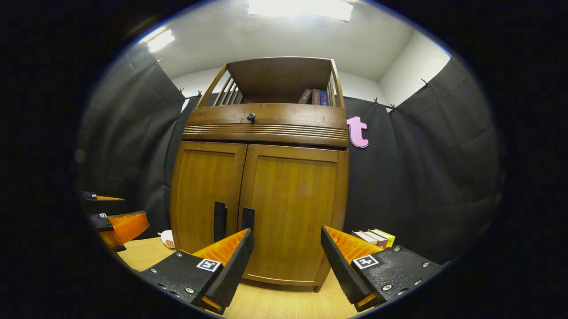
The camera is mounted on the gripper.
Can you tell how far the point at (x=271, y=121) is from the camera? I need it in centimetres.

43 centimetres

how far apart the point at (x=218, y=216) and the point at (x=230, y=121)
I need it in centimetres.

35 centimetres

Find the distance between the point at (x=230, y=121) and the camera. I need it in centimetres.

44 centimetres

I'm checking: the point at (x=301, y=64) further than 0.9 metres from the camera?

no

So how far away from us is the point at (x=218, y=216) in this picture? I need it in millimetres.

331 millimetres

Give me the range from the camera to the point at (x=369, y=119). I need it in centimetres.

104 centimetres

